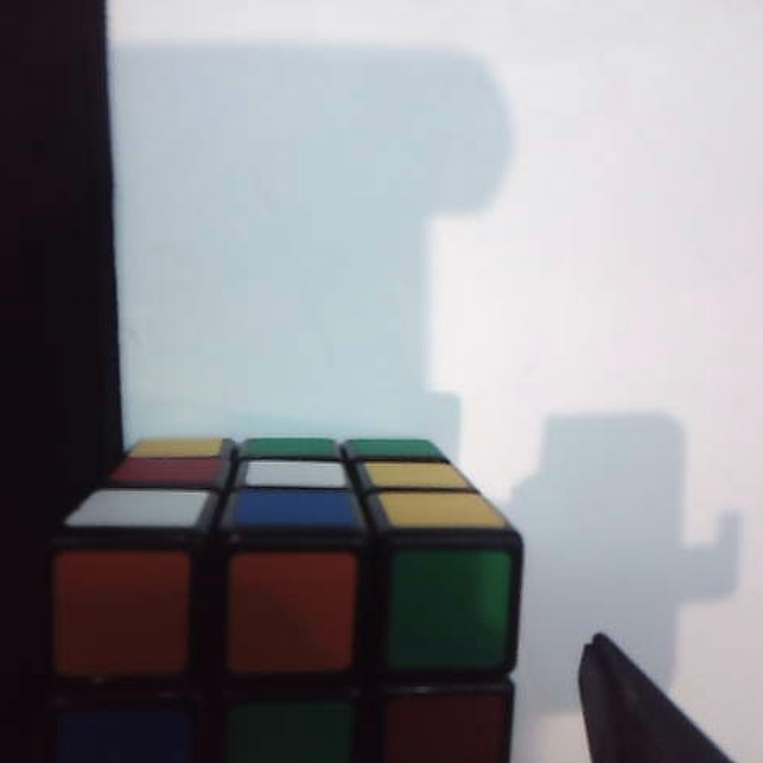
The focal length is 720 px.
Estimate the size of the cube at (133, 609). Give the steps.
Actual span ≈ 2.4 cm
Opposite edges: (133, 490), (133, 676)
Span in pixels = 676 - 490 = 186 px
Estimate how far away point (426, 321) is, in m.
0.142
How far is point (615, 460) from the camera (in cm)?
15.1
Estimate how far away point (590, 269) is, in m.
0.145
